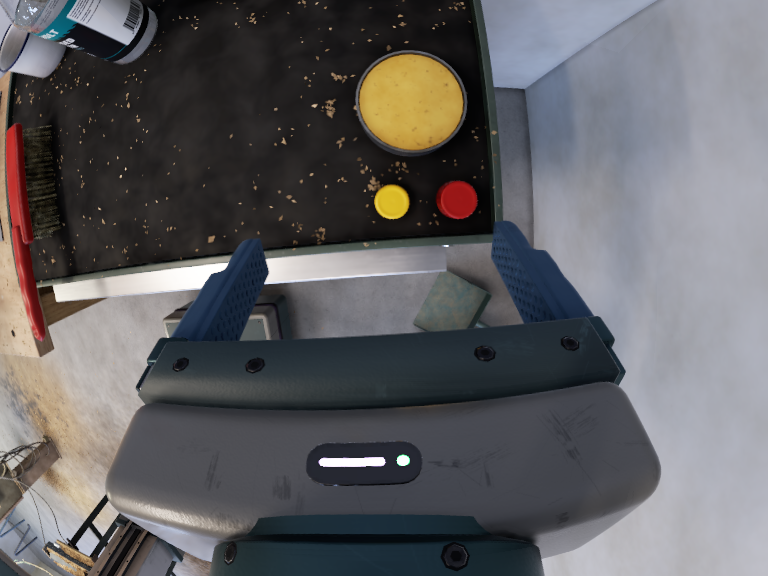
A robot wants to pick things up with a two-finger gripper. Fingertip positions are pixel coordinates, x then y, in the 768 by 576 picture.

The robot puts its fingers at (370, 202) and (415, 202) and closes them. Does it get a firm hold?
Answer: Yes

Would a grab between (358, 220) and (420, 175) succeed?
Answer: Yes

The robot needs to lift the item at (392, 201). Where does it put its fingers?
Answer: [[376, 225], [407, 178]]

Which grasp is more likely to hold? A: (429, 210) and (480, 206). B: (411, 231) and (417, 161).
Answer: A

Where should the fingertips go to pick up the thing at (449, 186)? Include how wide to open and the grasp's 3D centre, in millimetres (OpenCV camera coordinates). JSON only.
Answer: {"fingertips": [[453, 229], [454, 169]], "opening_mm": 55, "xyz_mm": [64, -81, 305]}

